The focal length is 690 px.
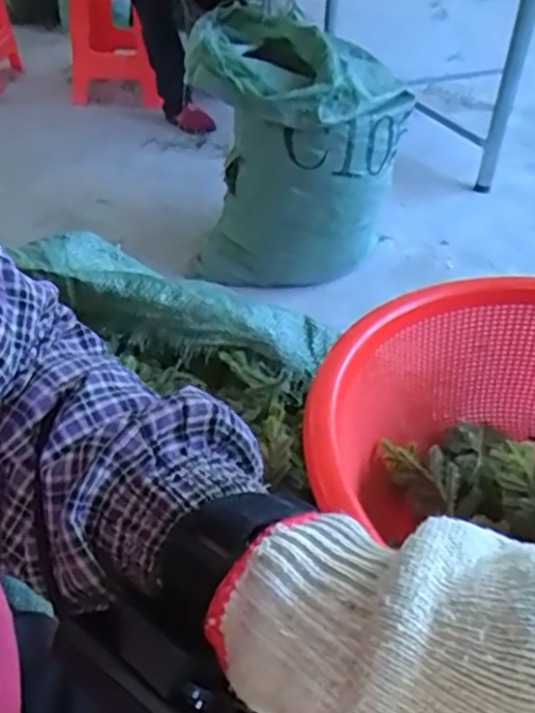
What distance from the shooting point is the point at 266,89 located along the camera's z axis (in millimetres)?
1285

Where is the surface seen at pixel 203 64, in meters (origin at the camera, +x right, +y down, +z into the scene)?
(-0.124, -0.566, 1.330)

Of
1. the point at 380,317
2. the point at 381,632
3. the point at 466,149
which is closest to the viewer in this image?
the point at 381,632

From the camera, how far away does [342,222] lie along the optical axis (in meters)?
1.480

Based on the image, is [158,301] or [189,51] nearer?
[158,301]

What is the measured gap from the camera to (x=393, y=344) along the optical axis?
2.113 feet

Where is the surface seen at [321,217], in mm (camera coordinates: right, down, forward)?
(112, -291, 1451)

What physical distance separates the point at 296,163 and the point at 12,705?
3.936ft

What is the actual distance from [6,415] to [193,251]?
1.507 meters

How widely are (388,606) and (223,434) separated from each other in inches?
4.44

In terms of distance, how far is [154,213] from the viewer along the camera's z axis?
197.0 centimetres

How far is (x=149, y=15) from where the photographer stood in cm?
211.7

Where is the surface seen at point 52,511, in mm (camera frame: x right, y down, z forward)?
(-83, 60, 266)

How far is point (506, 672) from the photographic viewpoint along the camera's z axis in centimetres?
17.5

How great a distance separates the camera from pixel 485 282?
2.148 feet

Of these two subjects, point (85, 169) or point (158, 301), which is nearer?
point (158, 301)

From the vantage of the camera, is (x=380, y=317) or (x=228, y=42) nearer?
(x=380, y=317)

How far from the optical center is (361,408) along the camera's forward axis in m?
0.659

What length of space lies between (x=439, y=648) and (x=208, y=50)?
131.5cm

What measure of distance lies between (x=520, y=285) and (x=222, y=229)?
1.049m

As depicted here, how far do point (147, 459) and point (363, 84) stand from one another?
1225 mm

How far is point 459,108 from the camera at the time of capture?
2308 mm

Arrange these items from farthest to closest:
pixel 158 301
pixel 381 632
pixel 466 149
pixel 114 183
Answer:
1. pixel 114 183
2. pixel 466 149
3. pixel 158 301
4. pixel 381 632
